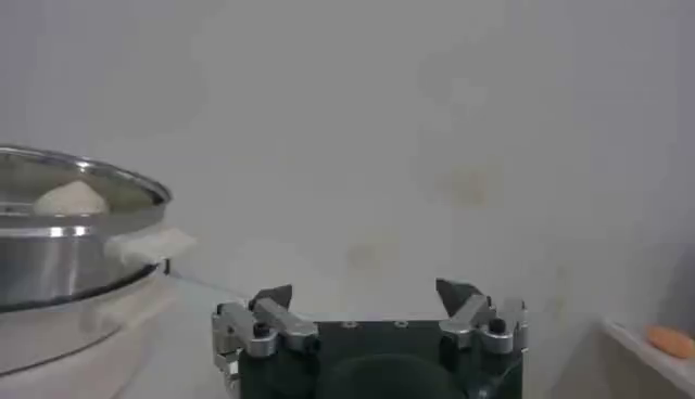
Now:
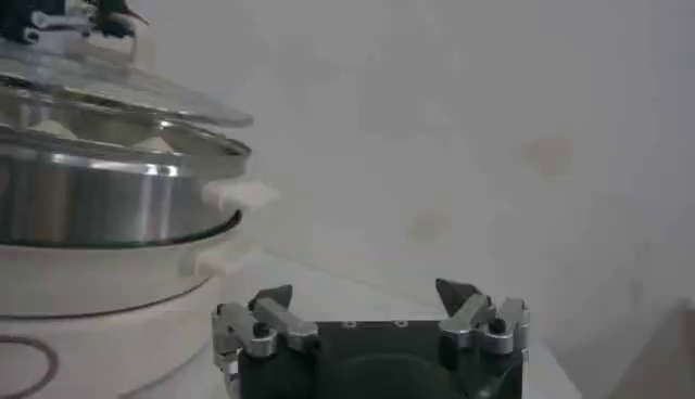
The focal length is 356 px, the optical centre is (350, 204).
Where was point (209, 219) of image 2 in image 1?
[112, 273]
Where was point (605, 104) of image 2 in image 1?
[520, 142]
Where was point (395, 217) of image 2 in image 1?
[333, 248]
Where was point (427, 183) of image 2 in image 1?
[362, 216]
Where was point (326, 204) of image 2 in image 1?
[266, 237]
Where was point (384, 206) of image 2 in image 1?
[322, 238]
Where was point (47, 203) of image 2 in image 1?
out of view
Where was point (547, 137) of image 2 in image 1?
[471, 171]
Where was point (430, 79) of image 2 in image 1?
[361, 118]
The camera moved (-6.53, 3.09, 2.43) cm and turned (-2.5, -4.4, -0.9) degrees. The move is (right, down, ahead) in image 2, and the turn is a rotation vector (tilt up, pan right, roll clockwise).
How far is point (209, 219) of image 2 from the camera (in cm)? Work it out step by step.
Match in image 1: (112, 273)
Lens distortion: small
Corrected for the turn = (112, 273) rotated by (2.5, 4.4, 0.9) degrees = (150, 251)
Shift in x = 150 - 209 = -59 px
Pixels from centre = 150 - 350 = -200 px
Depth = (focal length · move right - pixels from centre · move ahead) / shift = (356 · (-6.53) - (-200) · 2.43) / (-59) = (-2324.68 - (-486)) / (-59) = -1838.68 / (-59) = 31.2 cm
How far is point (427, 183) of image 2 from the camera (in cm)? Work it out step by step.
Match in image 1: (362, 216)
Lens distortion: small
Corrected for the turn = (362, 216) rotated by (2.5, 4.4, 0.9) degrees = (389, 201)
Shift in x = 389 - 427 = -38 px
Pixels from centre = 389 - 350 = 39 px
Depth = (focal length · move right - pixels from centre · move ahead) / shift = (356 · (-6.53) - 39 · 2.43) / (-38) = (-2324.68 - 94.77) / (-38) = -2419.45 / (-38) = 63.7 cm
